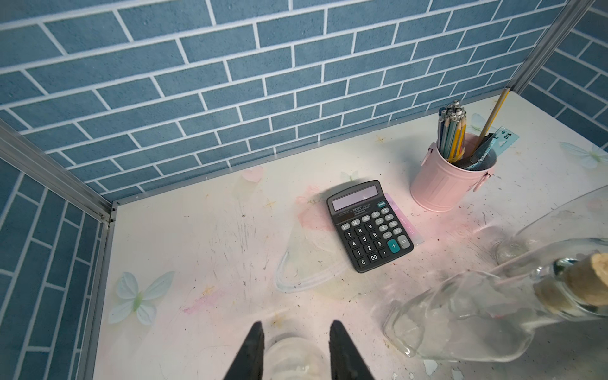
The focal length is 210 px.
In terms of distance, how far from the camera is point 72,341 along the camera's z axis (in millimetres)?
375

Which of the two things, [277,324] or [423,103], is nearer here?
[277,324]

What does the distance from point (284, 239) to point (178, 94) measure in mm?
312

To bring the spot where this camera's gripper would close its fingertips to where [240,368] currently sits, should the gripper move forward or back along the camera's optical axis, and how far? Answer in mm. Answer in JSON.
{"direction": "back", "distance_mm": 29}

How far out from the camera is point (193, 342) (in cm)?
34.1

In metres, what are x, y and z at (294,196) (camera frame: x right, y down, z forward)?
(-0.006, -0.014, 0.475)

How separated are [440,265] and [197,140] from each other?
0.528 metres

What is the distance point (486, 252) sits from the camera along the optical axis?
1.268 feet

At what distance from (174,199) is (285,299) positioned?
0.334 metres

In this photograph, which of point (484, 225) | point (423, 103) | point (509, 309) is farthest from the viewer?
point (423, 103)

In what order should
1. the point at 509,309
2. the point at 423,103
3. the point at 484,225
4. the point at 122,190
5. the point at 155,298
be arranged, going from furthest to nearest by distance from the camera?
1. the point at 423,103
2. the point at 122,190
3. the point at 484,225
4. the point at 155,298
5. the point at 509,309

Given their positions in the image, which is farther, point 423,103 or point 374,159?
point 423,103

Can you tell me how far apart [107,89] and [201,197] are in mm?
234

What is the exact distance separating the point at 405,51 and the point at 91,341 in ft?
2.606

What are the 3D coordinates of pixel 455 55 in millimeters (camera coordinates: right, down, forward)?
(371, -326, 499)

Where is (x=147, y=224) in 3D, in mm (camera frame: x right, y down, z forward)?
(-326, 41, 464)

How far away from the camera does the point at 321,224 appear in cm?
43.4

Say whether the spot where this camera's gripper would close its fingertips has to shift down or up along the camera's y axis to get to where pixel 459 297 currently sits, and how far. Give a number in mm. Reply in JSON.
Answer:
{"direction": "down", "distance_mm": 23}

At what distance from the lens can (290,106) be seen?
18.33 inches

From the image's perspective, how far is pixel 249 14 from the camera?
32.4 cm

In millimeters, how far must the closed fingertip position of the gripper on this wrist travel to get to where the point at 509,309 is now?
150

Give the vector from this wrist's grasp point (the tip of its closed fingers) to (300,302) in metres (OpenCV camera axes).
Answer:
(0.006, 0.106, 0.265)

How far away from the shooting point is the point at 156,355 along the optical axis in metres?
0.335

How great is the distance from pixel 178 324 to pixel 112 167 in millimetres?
325

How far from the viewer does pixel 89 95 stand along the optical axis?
13.08 inches

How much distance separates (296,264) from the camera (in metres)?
0.395

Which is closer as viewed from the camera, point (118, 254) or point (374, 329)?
point (374, 329)
